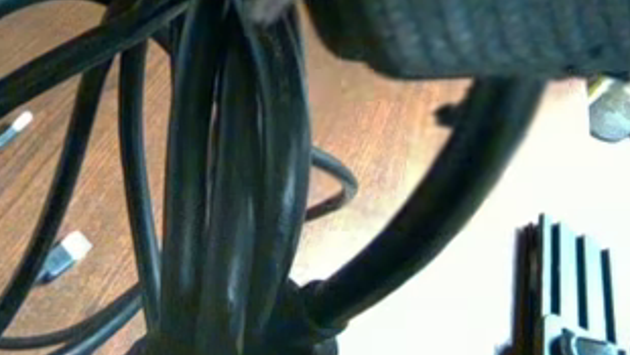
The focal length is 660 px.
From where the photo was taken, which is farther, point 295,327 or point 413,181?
point 413,181

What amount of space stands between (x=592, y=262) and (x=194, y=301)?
0.473 m

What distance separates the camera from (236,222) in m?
0.086

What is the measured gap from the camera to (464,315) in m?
0.455

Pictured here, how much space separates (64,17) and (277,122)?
44.4 cm

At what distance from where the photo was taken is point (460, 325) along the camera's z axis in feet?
1.470

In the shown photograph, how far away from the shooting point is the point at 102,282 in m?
0.357

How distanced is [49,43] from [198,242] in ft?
1.365

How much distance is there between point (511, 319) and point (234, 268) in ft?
1.364

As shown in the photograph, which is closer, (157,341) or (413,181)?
(157,341)

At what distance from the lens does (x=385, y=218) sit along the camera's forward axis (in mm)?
480

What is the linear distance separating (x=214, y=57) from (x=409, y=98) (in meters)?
0.506

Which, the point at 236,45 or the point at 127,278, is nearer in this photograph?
the point at 236,45

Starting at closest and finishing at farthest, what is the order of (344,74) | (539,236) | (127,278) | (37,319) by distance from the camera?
(37,319) < (127,278) < (539,236) < (344,74)

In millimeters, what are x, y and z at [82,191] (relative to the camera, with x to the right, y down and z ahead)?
(-142, 9, 388)

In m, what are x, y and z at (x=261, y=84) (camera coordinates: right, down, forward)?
(-0.007, -0.012, 0.086)

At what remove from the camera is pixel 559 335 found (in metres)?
0.436

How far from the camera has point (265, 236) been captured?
8.7 cm

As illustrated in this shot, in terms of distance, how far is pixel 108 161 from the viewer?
40.9 cm

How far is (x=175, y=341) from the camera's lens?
0.295 ft

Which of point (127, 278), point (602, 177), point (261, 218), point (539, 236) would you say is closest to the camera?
point (261, 218)

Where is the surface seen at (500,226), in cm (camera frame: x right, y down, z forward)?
(13.7, 3.6, 52.6)

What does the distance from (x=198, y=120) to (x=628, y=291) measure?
496mm
